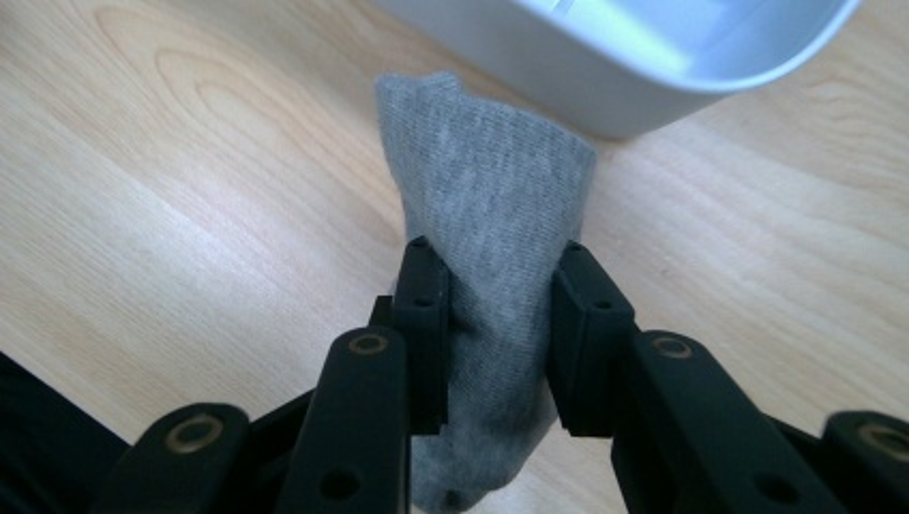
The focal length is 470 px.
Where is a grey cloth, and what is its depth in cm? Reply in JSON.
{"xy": [489, 165], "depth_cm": 8.3}
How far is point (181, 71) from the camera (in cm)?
18.8
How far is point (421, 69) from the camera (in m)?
0.187
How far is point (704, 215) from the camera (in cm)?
18.8
